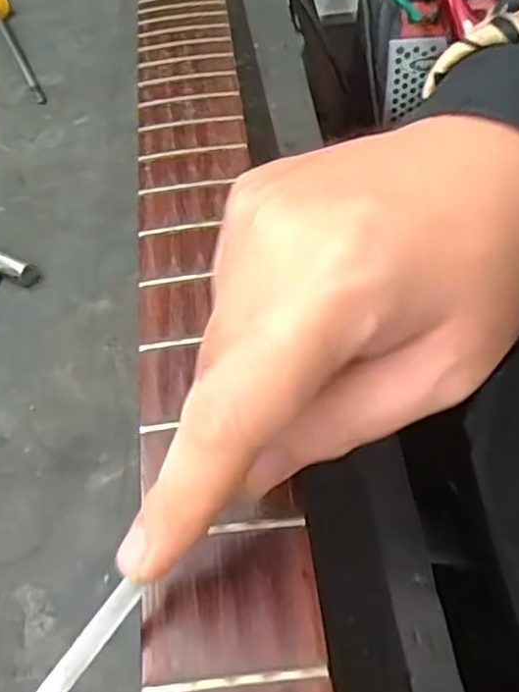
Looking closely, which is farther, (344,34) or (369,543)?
(344,34)

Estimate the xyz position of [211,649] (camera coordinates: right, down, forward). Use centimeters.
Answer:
(-1.3, 8.3, 18.4)

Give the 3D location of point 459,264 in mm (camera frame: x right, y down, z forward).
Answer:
(51, -21, 172)

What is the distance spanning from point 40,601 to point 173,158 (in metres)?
0.218

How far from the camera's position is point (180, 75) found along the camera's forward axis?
0.403 m

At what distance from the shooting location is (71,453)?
28.0cm

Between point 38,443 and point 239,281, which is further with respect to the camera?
point 38,443

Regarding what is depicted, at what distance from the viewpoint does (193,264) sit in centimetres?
28.8

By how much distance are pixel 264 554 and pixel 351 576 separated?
0.191 feet

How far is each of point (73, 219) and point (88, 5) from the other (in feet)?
0.961

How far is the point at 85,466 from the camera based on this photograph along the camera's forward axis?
277 millimetres

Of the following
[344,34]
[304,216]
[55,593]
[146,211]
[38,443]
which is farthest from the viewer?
[344,34]

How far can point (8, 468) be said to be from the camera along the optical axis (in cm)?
27.7

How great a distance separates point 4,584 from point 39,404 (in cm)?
8.0

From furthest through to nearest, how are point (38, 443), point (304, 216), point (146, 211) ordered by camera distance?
point (146, 211) > point (38, 443) > point (304, 216)

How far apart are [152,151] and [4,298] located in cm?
11.0

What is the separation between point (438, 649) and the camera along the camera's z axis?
231 millimetres

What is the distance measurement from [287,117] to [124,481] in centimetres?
26.9

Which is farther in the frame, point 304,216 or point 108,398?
point 108,398

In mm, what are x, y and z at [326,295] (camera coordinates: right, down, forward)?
(16, -12, 159)

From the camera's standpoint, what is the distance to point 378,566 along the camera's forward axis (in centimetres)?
24.7

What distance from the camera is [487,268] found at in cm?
17.6

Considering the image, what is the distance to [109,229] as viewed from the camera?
0.374m
